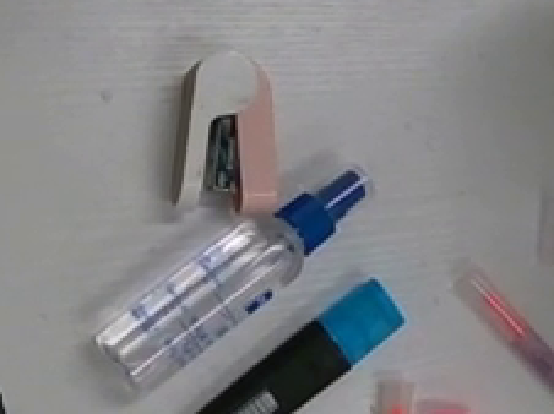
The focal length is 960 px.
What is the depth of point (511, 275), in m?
0.45
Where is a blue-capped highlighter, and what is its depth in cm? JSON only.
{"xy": [359, 322], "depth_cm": 41.5}
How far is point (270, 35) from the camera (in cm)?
41.4
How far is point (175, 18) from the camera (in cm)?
40.1
